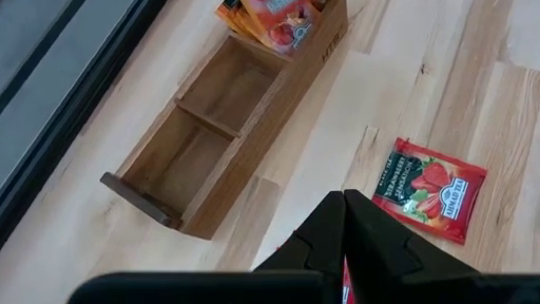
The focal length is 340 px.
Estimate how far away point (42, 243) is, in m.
0.309
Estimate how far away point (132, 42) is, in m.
0.375
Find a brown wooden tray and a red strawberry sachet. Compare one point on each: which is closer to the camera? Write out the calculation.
Brown wooden tray: at (181, 176), depth ≈ 30.6 cm
Red strawberry sachet: at (430, 183), depth ≈ 27.4 cm
Comparison: 27.4 < 30.6
Answer: red strawberry sachet
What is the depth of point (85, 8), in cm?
170.8
